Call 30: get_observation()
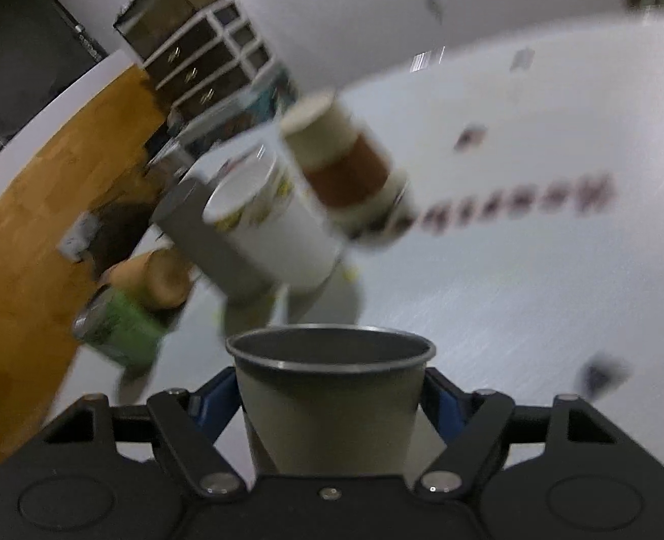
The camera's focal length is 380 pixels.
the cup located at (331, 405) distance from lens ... 0.090 meters
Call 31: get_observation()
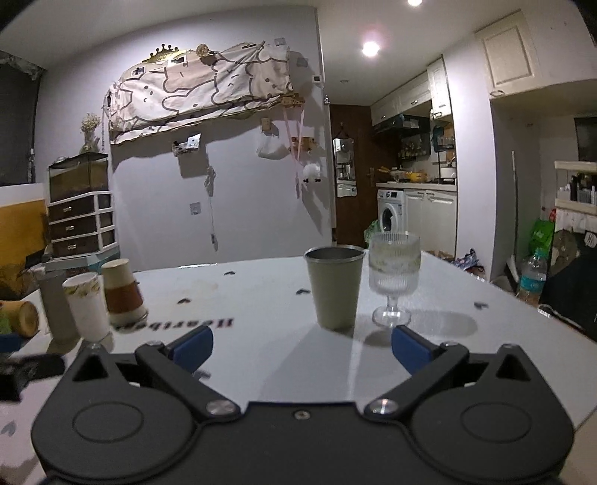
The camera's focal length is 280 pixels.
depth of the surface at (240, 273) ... 0.659 meters
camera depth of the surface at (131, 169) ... 1.172 meters
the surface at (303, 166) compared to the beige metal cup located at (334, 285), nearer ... The beige metal cup located at (334, 285)
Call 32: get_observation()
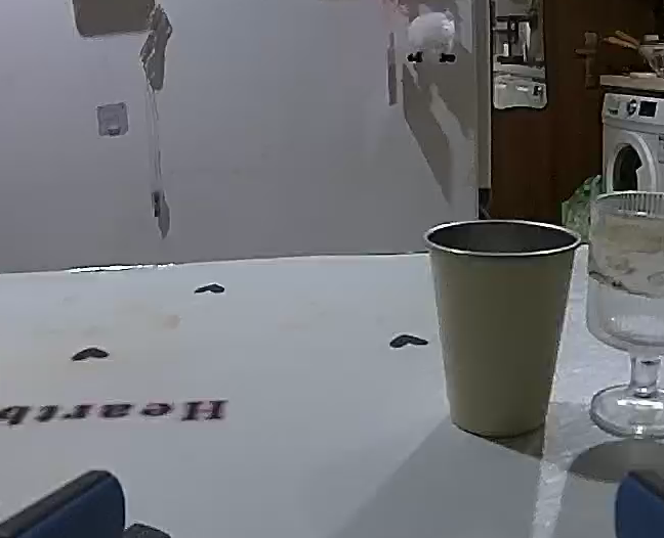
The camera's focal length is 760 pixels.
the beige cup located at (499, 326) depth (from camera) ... 0.377 meters
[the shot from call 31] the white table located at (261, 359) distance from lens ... 0.323 meters
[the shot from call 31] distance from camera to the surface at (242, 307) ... 0.471 meters
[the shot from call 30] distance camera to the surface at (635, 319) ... 0.154 meters
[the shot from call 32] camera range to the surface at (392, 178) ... 1.386 meters
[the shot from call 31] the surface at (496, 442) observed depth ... 0.039 meters
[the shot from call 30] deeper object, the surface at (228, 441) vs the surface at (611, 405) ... The surface at (228, 441)
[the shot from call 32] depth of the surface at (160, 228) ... 1.393 meters
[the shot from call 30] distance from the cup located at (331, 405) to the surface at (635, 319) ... 0.177 meters
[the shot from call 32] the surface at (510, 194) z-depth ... 3.523 meters
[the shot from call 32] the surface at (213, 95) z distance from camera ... 1.342 meters
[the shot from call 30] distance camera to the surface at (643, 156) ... 0.206 meters
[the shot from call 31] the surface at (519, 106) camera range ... 1.132 meters
